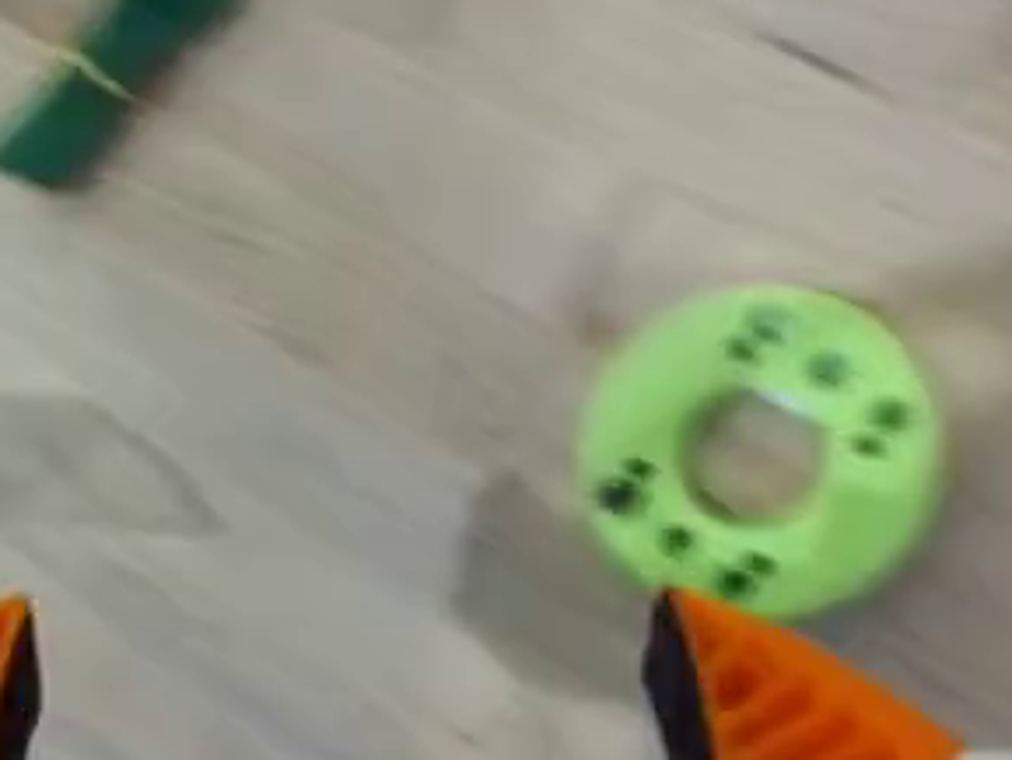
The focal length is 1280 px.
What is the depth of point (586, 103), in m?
0.354
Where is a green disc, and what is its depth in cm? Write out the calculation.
Position in the image: (775, 341)
Endpoints: (590, 401), (939, 491)
Apparent span = √((939 - 590)² + (491 - 401)²) = 360 px
Actual span ≈ 8.9 cm
Depth = focal length · actual span / apparent span = 1280 · 8.9 / 360 = 31.6 cm
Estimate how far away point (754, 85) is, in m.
0.337
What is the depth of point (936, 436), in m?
0.315
